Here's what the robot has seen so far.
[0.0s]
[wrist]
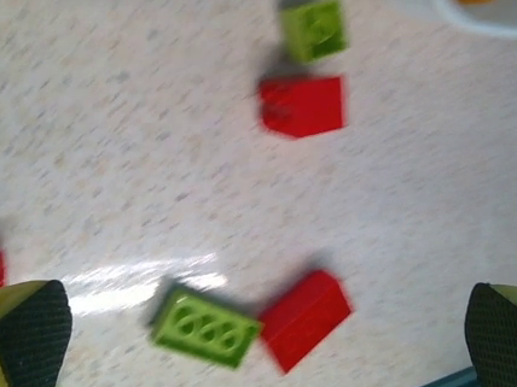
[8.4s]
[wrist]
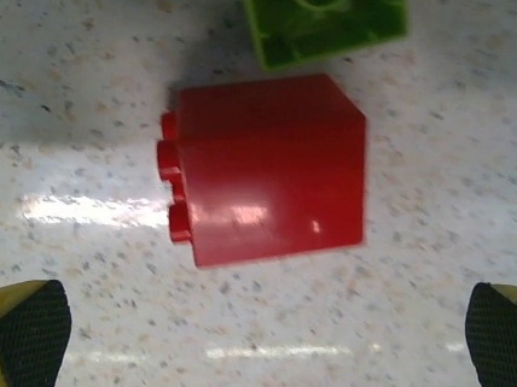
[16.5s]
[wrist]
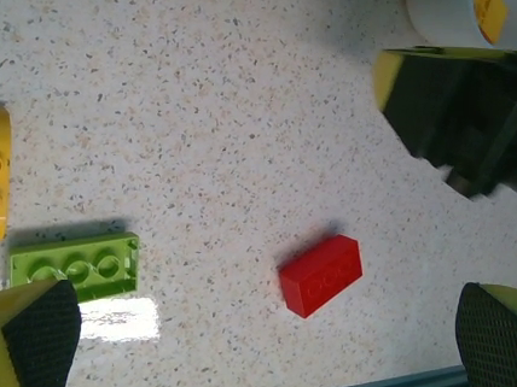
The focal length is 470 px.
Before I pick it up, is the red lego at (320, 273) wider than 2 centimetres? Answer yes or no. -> Yes.
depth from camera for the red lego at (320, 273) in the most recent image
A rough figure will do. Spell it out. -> Thirty-four centimetres.
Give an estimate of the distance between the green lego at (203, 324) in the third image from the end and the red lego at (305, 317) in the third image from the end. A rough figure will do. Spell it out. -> Seven centimetres.
